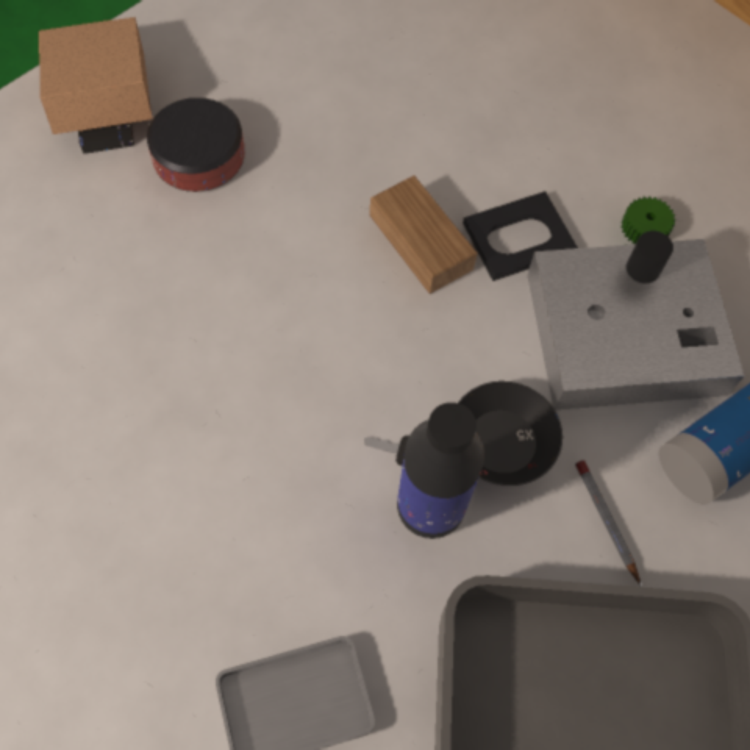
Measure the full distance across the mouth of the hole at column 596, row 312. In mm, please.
14
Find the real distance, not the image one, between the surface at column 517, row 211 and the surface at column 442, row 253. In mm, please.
92
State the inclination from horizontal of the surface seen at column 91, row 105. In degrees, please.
78
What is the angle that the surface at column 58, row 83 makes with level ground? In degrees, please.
12
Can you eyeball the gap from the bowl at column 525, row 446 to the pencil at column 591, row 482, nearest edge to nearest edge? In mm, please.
22
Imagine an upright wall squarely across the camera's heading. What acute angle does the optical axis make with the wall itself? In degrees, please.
25
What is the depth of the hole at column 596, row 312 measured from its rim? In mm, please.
9
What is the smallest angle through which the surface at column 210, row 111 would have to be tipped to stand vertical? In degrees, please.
90
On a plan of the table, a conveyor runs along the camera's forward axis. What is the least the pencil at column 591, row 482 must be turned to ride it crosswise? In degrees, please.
69
